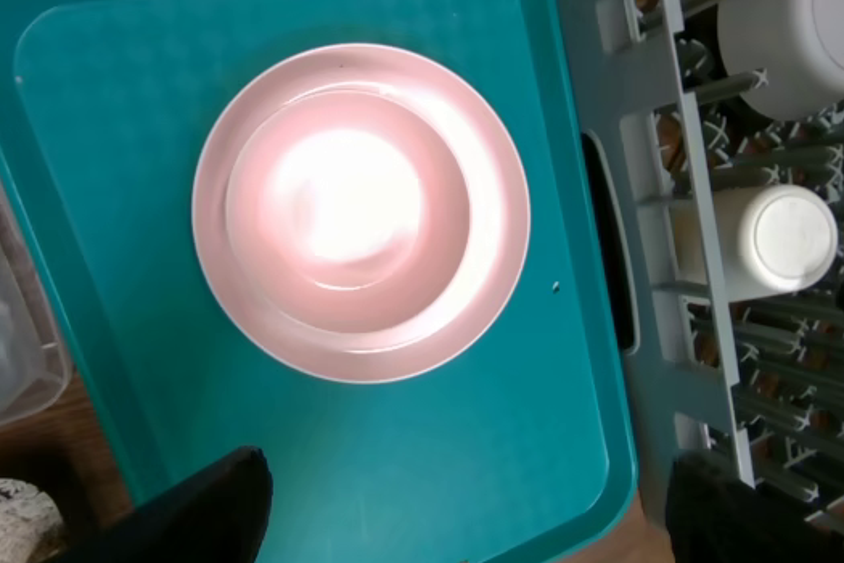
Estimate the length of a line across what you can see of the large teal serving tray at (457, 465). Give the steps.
True size ~ 31.5 cm
Edge pixels: (47, 287), (603, 287)
Size in the image = 603 - 47 = 556 px
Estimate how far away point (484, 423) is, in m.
0.353
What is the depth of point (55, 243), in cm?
25.5
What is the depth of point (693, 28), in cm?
33.2
